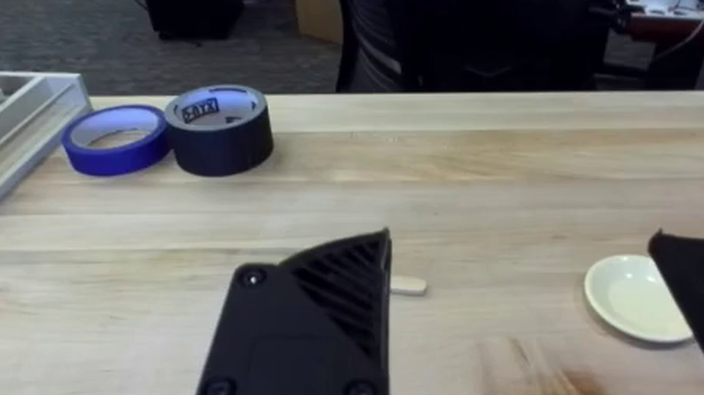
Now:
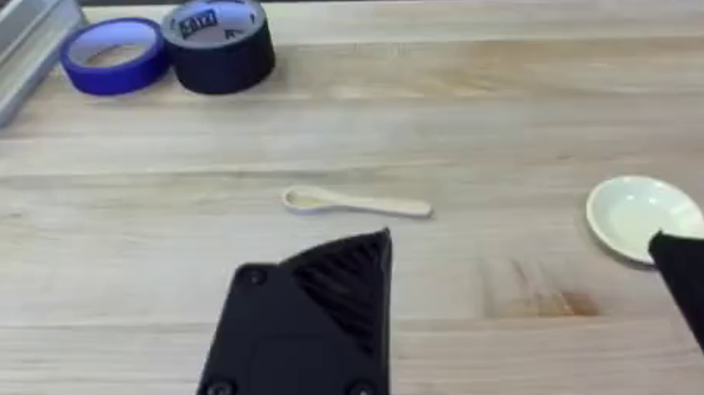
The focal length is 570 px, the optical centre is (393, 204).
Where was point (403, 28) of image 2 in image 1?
[399, 118]
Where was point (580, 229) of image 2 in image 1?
[580, 307]
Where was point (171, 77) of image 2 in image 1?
[171, 160]
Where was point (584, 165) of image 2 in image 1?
[579, 245]
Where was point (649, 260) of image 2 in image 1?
[652, 338]
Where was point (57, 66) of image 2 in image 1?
[59, 148]
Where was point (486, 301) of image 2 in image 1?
[486, 380]
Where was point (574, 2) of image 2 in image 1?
[562, 97]
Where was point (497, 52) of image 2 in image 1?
[490, 140]
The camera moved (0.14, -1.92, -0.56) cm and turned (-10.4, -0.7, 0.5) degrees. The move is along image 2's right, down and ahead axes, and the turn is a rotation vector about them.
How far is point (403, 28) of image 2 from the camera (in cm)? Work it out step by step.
Match in image 1: (399, 118)
Lens distortion: small
With the camera's turn undone = (399, 118) rotated by (10.4, 0.7, -0.5) degrees = (405, 8)
Disparity in y = 8 - 28 = -20 px
Pixels from centre = 8 - 204 = -196 px
Depth = (focal length * move down - pixels from centre * move ahead) / disparity = (570 * (-1.92) - (-196) * (-0.56)) / (-20) = (-1094.4 - 109.76) / (-20) = -1204.16 / (-20) = 60.2 cm
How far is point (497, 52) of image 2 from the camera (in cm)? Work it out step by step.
Match in image 1: (490, 140)
Lens distortion: small
With the camera's turn undone = (490, 140) rotated by (10.4, 0.7, -0.5) degrees = (500, 31)
Disparity in y = 31 - 52 = -21 px
Pixels from centre = 31 - 204 = -173 px
Depth = (focal length * move down - pixels from centre * move ahead) / disparity = (570 * (-1.92) - (-173) * (-0.56)) / (-21) = (-1094.4 - 96.88) / (-21) = -1191.28 / (-21) = 56.7 cm
